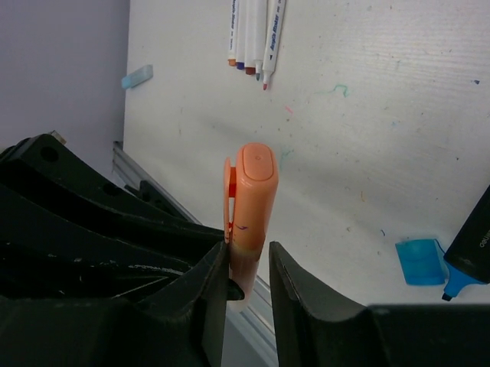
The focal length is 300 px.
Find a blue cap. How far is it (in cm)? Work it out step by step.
Position in the image: (417, 254)
Opposite edges: (414, 240), (426, 285)
Apparent size = sqrt((426 - 414)**2 + (285 - 240)**2) = 47 px
Actual size ~ 3.2 cm
Distance = focal length * actual size / apparent size = 300 * 3.2 / 47 = 20.4 cm
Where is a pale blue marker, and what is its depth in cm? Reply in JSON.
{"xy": [143, 73], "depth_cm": 54.7}
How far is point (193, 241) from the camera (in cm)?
15.8
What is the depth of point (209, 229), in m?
0.16
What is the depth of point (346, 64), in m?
0.25
